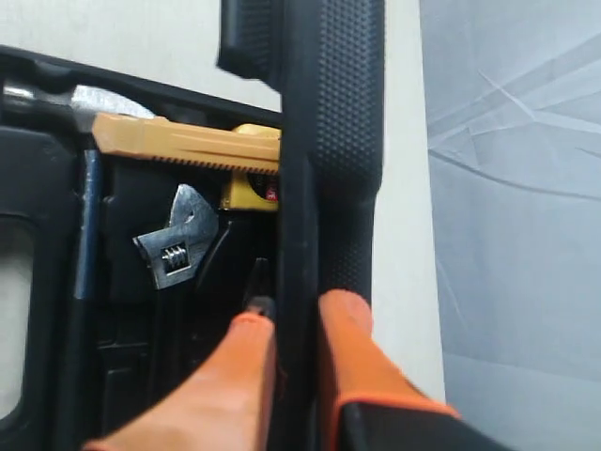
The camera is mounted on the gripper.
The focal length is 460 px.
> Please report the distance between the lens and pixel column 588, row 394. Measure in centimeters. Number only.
42.0
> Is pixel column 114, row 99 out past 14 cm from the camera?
Yes
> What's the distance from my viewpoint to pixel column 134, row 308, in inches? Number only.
10.1
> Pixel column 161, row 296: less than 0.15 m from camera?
No
